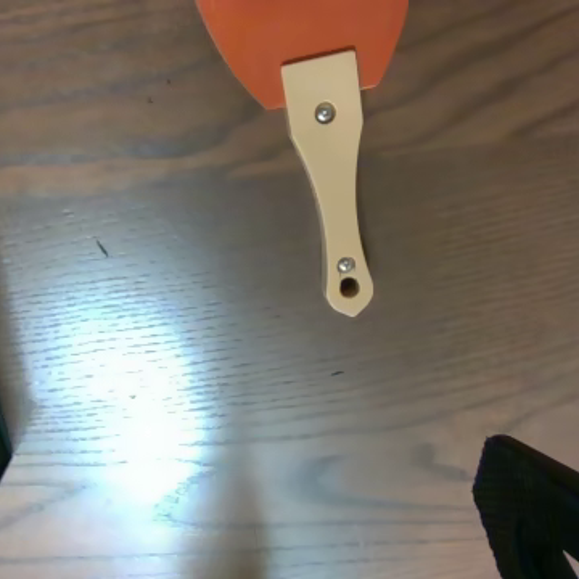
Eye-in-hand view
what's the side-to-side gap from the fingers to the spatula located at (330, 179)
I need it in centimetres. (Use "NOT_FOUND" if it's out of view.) Right 5.0 centimeters
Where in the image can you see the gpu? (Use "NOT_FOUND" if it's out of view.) NOT_FOUND
